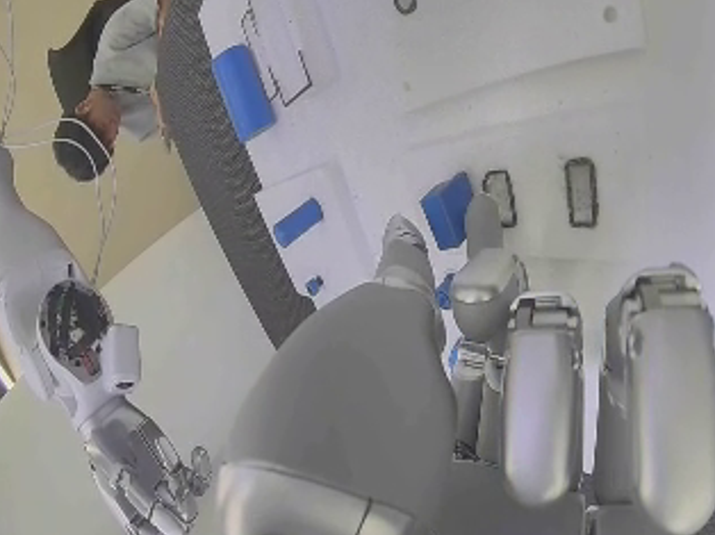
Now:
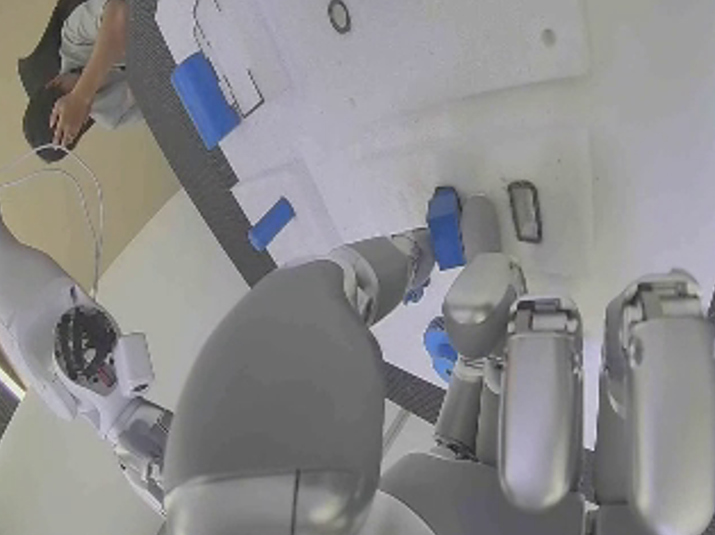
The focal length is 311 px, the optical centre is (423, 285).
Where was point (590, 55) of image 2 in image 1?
[645, 34]
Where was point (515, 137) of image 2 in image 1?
[574, 115]
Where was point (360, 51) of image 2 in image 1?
[423, 31]
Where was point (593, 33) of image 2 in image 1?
[647, 14]
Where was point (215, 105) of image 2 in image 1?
[253, 97]
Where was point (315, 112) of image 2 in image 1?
[362, 101]
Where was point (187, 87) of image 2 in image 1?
[228, 77]
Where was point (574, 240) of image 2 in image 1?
[628, 222]
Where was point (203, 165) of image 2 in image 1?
[226, 170]
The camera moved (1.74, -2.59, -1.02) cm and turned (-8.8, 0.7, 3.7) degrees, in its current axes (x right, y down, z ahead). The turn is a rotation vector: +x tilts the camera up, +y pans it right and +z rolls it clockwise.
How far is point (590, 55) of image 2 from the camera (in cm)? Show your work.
Same point in image 1: (645, 34)
Lens distortion: too large to triangulate
Depth by eye: about 7.1 cm
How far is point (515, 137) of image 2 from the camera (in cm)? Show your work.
Same point in image 1: (574, 115)
Lens distortion: too large to triangulate
Depth by eye: about 9.9 cm
